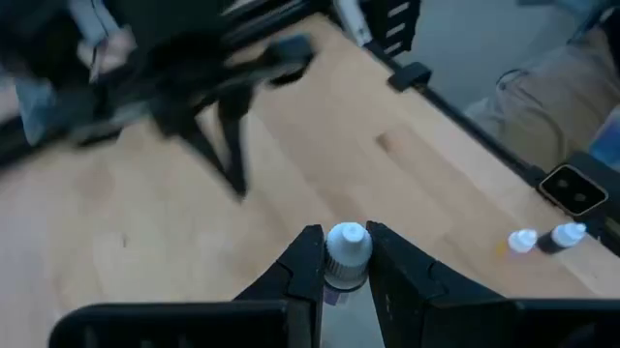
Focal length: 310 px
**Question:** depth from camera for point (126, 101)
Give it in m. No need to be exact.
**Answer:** 0.20 metres

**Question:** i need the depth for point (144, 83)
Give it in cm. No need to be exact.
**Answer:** 20 centimetres

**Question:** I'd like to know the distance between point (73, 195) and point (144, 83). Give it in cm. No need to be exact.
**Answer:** 29 centimetres

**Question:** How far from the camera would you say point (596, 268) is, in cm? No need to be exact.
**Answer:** 28 centimetres

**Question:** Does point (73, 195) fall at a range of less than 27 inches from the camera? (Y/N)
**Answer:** Y

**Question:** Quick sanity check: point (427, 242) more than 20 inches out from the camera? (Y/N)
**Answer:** N

